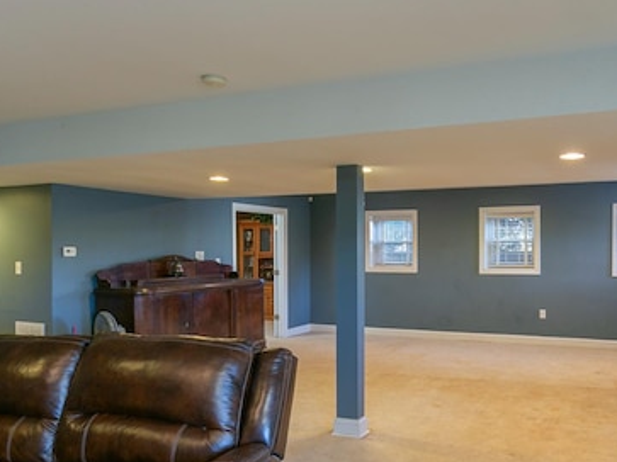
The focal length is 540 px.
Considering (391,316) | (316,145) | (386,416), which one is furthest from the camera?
(391,316)

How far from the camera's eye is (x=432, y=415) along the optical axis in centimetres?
420

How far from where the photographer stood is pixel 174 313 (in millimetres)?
5987

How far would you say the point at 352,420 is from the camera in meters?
3.88

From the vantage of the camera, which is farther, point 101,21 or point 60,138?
point 60,138

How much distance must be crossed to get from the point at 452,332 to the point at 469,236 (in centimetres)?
139

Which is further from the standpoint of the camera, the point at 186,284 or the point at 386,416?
the point at 186,284

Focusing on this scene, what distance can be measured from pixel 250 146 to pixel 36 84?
123 centimetres

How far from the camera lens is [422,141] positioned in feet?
10.8

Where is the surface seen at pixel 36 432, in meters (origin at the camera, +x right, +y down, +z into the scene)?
(-1.15, 0.88, 2.53)

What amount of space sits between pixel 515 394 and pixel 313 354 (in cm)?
287

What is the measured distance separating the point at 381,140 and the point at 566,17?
4.30ft

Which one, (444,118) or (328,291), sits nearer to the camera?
(444,118)

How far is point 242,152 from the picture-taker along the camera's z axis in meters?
3.78

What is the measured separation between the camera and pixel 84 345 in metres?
2.73

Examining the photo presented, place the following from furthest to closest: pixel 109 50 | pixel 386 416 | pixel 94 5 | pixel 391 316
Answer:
pixel 391 316, pixel 386 416, pixel 109 50, pixel 94 5

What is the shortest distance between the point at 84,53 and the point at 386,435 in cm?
300

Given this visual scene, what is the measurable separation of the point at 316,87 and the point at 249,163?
3.83 feet

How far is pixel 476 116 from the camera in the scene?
278cm

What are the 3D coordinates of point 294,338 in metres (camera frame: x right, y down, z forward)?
(-0.17, 1.60, 8.06)

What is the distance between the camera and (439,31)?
239cm

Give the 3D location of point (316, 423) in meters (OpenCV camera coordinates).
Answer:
(0.08, 1.50, 4.19)

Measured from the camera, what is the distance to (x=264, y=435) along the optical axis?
2247 millimetres
